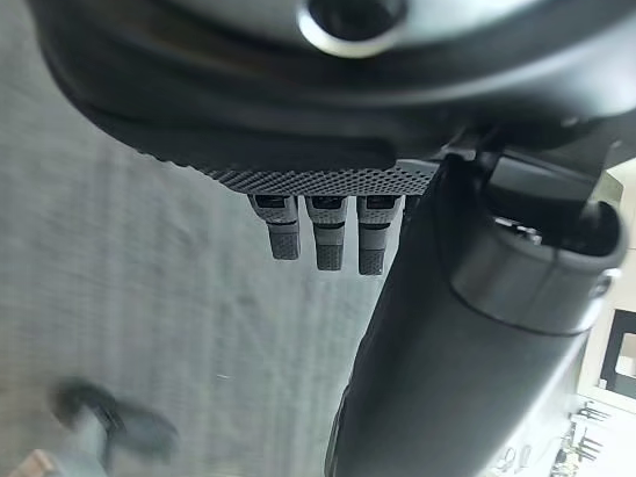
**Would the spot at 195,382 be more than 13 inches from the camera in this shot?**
yes

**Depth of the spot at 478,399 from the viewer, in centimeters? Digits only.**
5.8

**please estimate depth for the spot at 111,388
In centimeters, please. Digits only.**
55.2

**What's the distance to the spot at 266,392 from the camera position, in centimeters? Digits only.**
72.0

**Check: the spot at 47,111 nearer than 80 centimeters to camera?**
yes

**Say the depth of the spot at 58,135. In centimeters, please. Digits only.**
48.0

